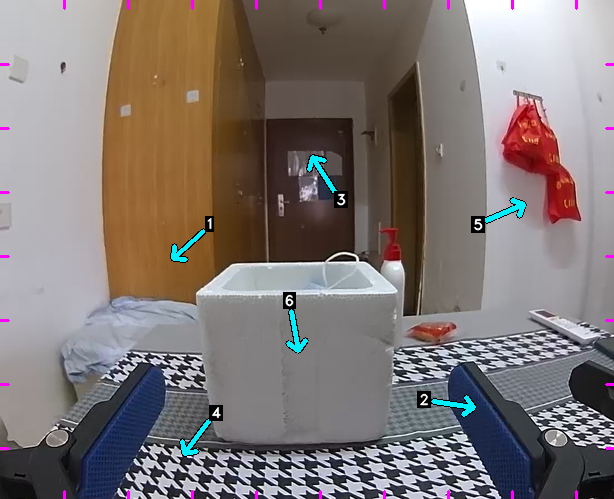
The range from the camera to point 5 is 56.8 in.
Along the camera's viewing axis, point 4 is 11.2 in out.
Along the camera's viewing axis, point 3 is 157.6 in out.
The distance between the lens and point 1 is 60.8 in.
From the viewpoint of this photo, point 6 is 11.5 in away.
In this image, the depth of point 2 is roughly 3.4 in.
